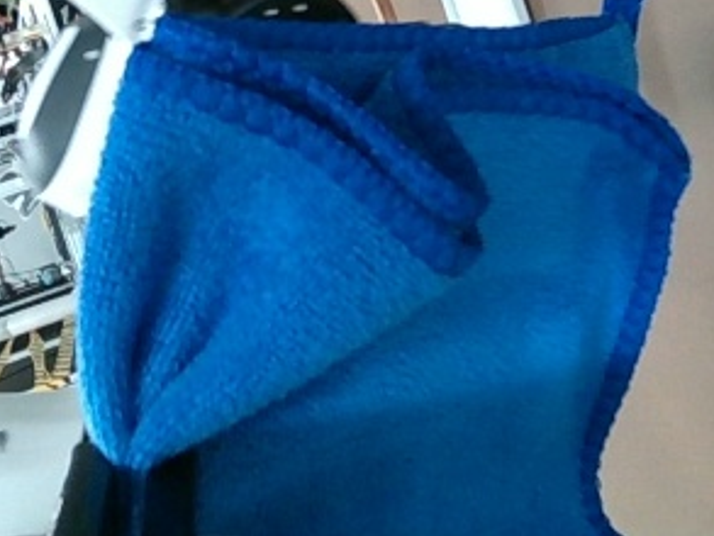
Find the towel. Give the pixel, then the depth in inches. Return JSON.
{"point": [410, 347], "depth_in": 6.2}
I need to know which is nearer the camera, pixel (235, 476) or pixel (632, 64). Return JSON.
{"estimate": "pixel (235, 476)"}
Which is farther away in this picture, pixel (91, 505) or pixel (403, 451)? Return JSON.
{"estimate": "pixel (403, 451)"}
